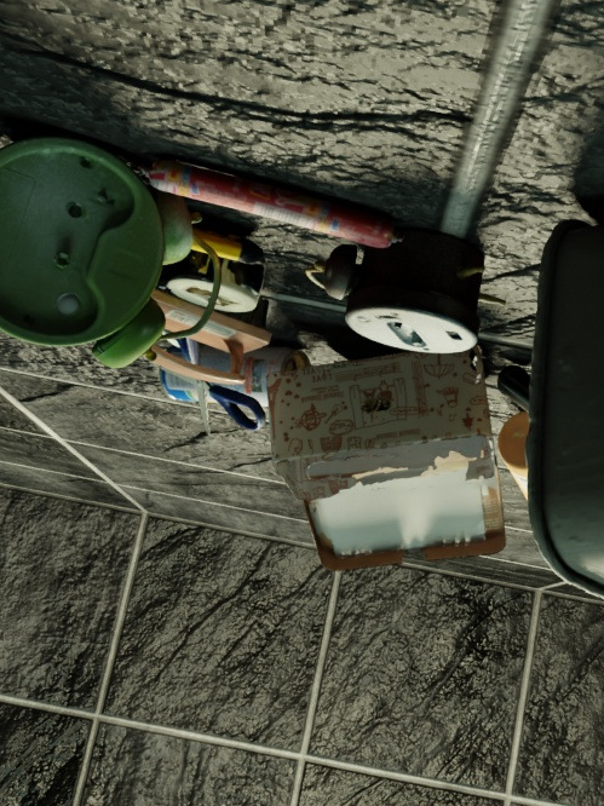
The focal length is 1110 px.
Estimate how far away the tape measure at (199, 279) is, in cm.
76.0
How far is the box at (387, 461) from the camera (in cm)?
95.7
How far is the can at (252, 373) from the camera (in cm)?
99.1
